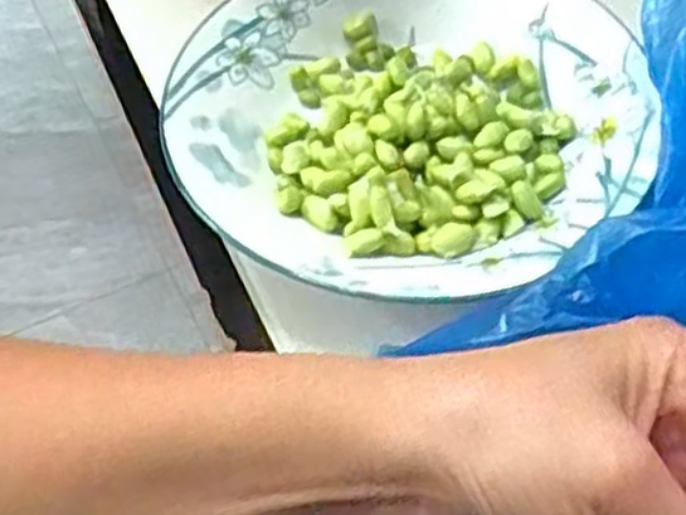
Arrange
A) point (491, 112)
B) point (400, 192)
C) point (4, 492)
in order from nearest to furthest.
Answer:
point (4, 492) → point (400, 192) → point (491, 112)

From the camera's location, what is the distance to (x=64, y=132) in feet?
3.248

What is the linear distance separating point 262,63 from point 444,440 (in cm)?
23.2

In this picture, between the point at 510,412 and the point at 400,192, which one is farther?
the point at 400,192

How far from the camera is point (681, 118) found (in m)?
0.328

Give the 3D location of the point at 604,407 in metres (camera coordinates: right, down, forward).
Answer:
(0.062, 0.035, 0.223)

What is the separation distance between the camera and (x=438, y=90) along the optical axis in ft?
1.308

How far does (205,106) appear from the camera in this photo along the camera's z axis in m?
0.389

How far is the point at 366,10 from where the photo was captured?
0.429 m

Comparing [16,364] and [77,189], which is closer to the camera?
[16,364]

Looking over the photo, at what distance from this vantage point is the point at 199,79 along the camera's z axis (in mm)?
394

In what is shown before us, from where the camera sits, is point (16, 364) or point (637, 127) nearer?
point (16, 364)

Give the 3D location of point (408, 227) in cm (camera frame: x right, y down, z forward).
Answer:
(2.4, -1.1, 35.3)

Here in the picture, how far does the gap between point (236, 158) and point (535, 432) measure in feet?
0.646

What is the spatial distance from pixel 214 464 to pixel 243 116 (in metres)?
0.188

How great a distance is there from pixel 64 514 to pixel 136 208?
2.254ft

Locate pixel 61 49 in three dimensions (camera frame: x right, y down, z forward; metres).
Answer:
(-0.302, -0.224, 1.043)

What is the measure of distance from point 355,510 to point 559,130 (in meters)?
0.200

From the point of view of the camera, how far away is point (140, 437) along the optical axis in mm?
250

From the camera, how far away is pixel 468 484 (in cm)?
22.5

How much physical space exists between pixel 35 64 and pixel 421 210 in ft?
2.593

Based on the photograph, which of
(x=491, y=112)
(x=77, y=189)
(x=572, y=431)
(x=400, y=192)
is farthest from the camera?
(x=77, y=189)

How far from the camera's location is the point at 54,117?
3.280 feet
